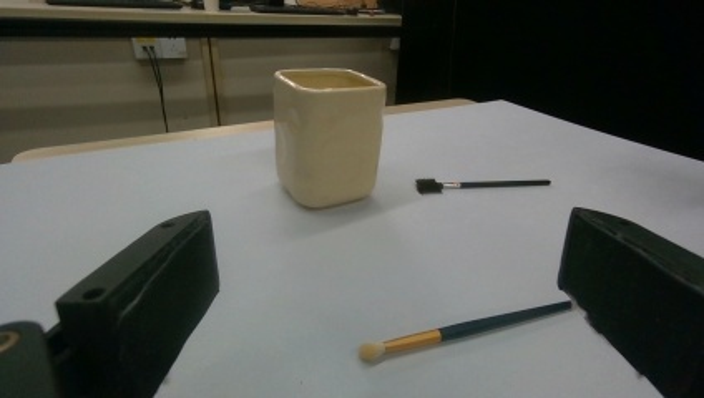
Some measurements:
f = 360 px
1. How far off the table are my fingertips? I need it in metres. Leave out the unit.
0.115
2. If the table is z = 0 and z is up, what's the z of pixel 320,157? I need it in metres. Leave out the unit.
0.056
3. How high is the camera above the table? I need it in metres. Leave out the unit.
0.177
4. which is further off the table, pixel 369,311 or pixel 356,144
pixel 356,144
